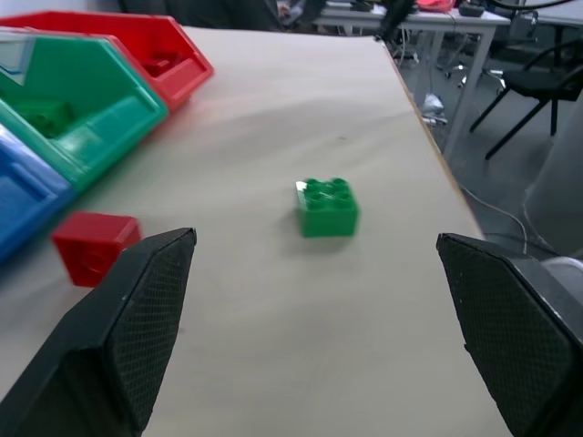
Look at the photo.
To stop the green block seen at (x=326, y=202) from being pushed sideways into the red block seen at (x=89, y=240), which side of the green block seen at (x=326, y=202) should a stopper go on, right or left, as the camera sees it?

left

To pan the camera from the green block seen at (x=326, y=202) toward the red block seen at (x=89, y=240), which way should it not turn, left or right?

right

